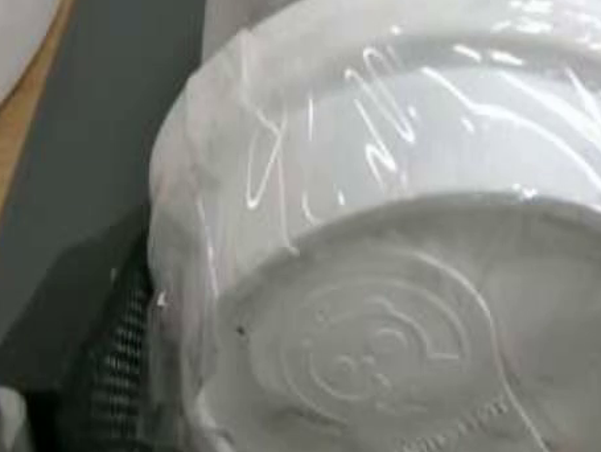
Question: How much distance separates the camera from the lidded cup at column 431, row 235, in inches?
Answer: The lidded cup at column 431, row 235 sits about 3.2 in away.

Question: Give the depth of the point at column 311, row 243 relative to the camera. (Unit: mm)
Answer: Approximately 82 mm.

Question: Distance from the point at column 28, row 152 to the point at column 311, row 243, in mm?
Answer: About 128 mm, straight-line.

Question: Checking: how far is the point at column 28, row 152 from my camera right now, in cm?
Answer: It's about 18.4 cm away.

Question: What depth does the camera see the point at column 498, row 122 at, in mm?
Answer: Looks like 78 mm.

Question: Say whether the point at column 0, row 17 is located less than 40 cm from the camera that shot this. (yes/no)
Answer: Yes.

